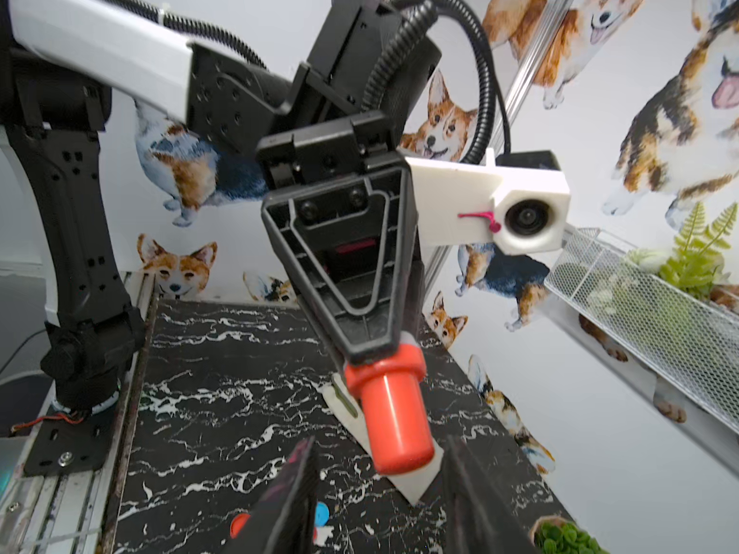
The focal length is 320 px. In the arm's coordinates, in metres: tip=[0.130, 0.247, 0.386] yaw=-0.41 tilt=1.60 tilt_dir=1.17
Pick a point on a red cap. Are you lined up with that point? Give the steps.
Red cap: pixel (382, 383)
Spot straight below the gripper: (385, 454)
Offset right in the image ≈ -0.007 m
Offset up in the image ≈ 0.010 m
Image right, in the arm's axes = (cos(yaw), sin(yaw)) = (cos(-0.41), sin(-0.41)) = (0.917, -0.399)
Image up, in the arm's axes = (-sin(yaw), cos(yaw)) = (0.399, 0.917)
Move = offset right * image right + offset up * image up = -0.007 * (0.917, -0.399) + 0.010 * (0.399, 0.917) = (-0.002, 0.012) m
Goal = tip + move = (0.130, 0.247) + (-0.002, 0.012) = (0.128, 0.259) m
Length of the move = sqrt((-0.002)^2 + 0.012^2) = 0.012 m
Lined up (within 0.02 m)? 0.012 < 0.02, so yes
